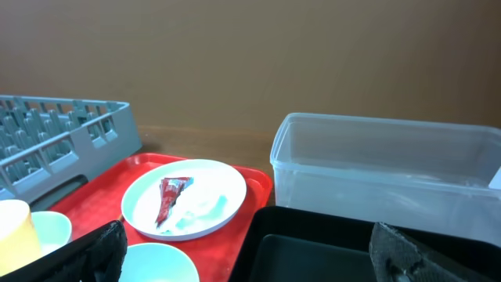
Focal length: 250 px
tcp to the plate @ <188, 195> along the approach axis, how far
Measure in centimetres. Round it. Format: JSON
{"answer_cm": 26}
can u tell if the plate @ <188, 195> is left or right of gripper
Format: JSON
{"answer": "left"}
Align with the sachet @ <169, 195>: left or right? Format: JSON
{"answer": "left"}
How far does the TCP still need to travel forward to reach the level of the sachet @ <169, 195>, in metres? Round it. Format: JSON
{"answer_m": 0.26}
